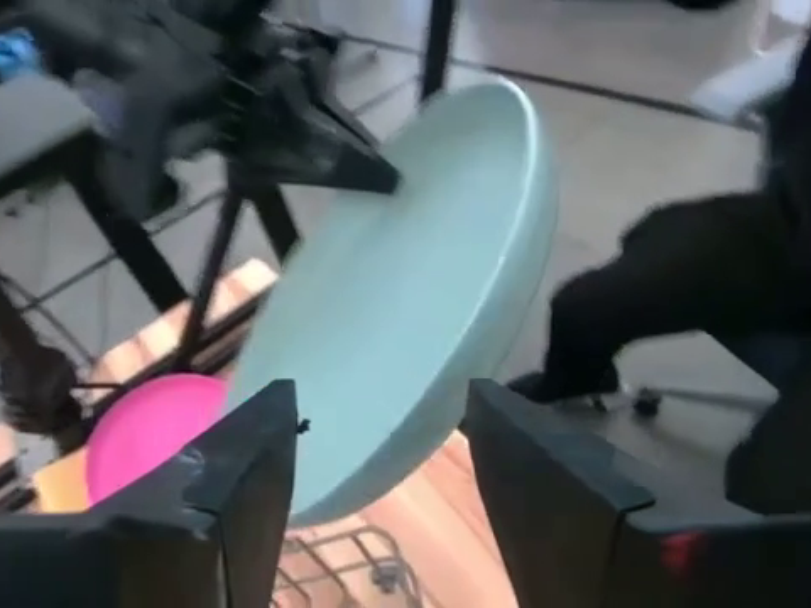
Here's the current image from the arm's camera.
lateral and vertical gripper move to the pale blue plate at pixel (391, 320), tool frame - right 0.011 m and down 0.032 m
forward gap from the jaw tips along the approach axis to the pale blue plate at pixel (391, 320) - 0.130 m
